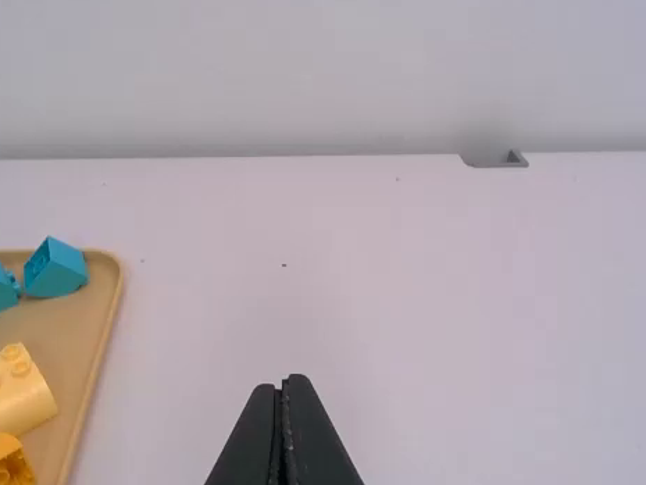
How far is the tan tray seen at x=72, y=352 from the end effector fingertips? Answer in inches. Tell me briefly. The distance from the fingertips to the tan tray seen at x=72, y=352 is 11.3 inches.
How far is the yellow blocks seen at x=14, y=392 from the end effector fingertips? Answer in inches. Tell me briefly. The distance from the fingertips to the yellow blocks seen at x=14, y=392 is 10.0 inches.
